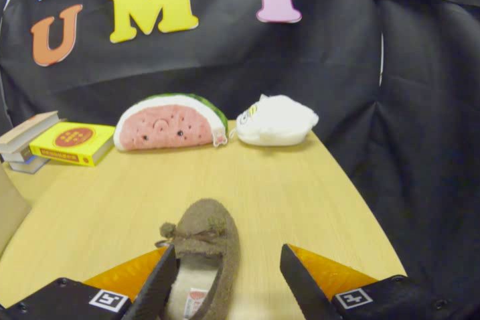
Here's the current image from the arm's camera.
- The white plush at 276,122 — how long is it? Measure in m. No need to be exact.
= 0.20
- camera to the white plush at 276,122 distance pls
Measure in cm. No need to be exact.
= 49
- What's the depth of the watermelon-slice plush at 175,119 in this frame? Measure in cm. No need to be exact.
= 51
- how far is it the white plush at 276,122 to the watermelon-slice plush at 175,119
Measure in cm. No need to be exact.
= 24
